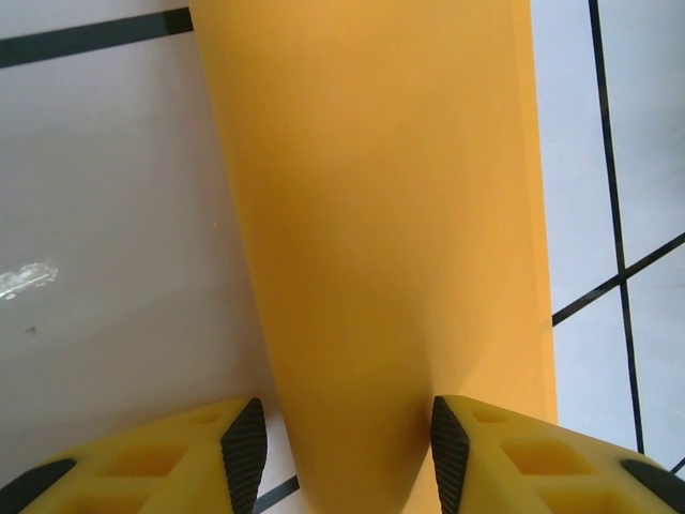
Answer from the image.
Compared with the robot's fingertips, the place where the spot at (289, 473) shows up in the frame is lower.
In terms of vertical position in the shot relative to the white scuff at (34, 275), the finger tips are further down.
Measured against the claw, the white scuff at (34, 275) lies left.
